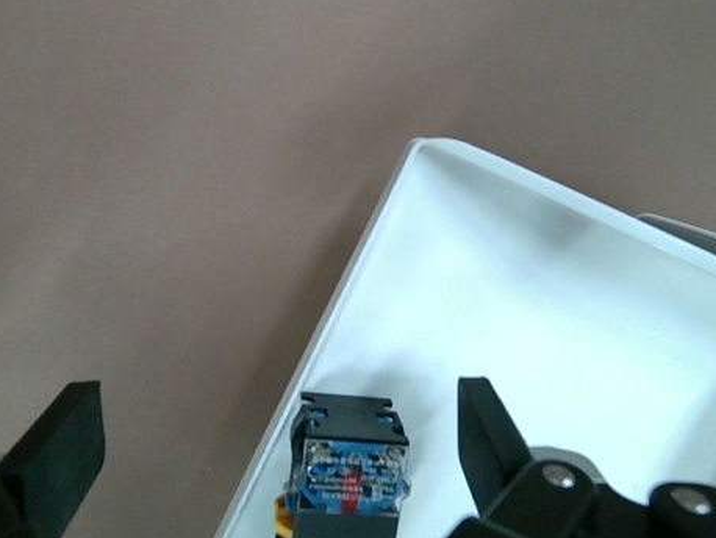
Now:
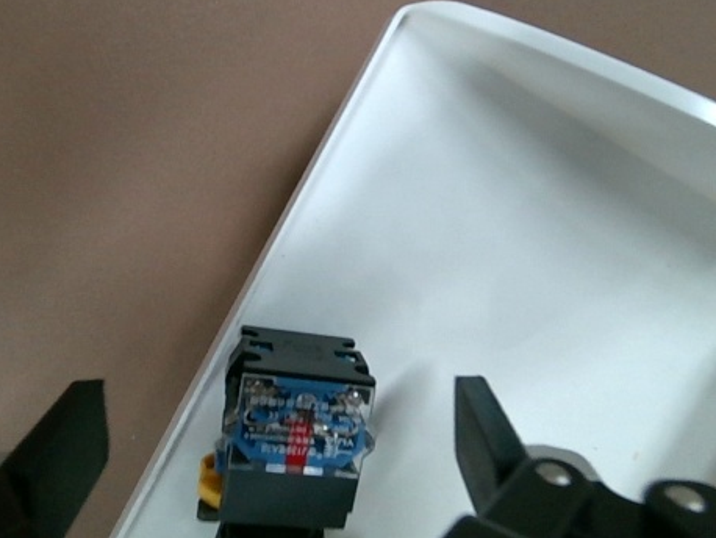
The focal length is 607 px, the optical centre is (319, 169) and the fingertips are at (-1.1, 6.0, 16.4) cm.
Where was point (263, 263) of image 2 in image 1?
[317, 343]
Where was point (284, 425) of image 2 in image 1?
[339, 477]
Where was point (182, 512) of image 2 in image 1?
out of view
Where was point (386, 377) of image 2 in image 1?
[418, 431]
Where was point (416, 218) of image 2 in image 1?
[439, 302]
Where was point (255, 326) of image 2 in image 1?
[312, 392]
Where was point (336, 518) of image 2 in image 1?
out of view
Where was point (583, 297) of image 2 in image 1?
[581, 359]
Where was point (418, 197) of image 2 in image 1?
[439, 286]
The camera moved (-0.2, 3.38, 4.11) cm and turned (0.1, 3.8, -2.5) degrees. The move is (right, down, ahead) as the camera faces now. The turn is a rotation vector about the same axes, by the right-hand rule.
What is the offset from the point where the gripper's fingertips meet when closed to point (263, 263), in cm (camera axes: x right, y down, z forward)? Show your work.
Same point in image 1: (317, 343)
Lens distortion: small
Corrected for the turn = (317, 343) rotated by (-0.1, -3.8, 2.5) degrees = (269, 344)
Parallax in y = 344 - 263 = 81 px
Pixels from centre = 344 - 169 = 175 px
Depth = (focal length * move down - pixels from centre * move ahead) / parallax = (607 * 3.38 - 175 * 4.11) / 81 = (2051.66 - 719.25) / 81 = 1332.41 / 81 = 16.4 cm
Right of the camera = (x - centre x) * depth / focal length = (263 - 319) * 16.4 / 607 = -1.5 cm
Down from the camera = (y - centre y) * depth / focal length = (263 - 169) * 16.4 / 607 = 2.5 cm
From the fingertips = (right, down, depth) - fingertips = (-1.5, 2.5, 16.4) - (-1.1, 6.0, 16.4) = (-0.4, -3.5, 0.0) cm
Between the fingers? no
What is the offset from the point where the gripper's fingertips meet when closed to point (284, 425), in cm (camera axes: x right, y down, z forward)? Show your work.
Same point in image 1: (339, 477)
Lens distortion: small
Corrected for the turn = (339, 477) rotated by (-0.1, -3.8, 2.5) degrees = (285, 478)
Parallax in y = 478 - 425 = 53 px
Pixels from centre = 478 - 169 = 309 px
Depth = (focal length * move down - pixels from centre * move ahead) / parallax = (607 * 3.38 - 309 * 4.11) / 53 = (2051.66 - 1269.99) / 53 = 781.67 / 53 = 14.7 cm
Right of the camera = (x - centre x) * depth / focal length = (284 - 319) * 14.7 / 607 = -0.8 cm
Down from the camera = (y - centre y) * depth / focal length = (425 - 169) * 14.7 / 607 = 6.2 cm
From the fingertips = (right, down, depth) - fingertips = (-0.8, 6.2, 14.7) - (-1.1, 6.0, 16.4) = (0.3, 0.2, -1.7) cm
Between the fingers? yes
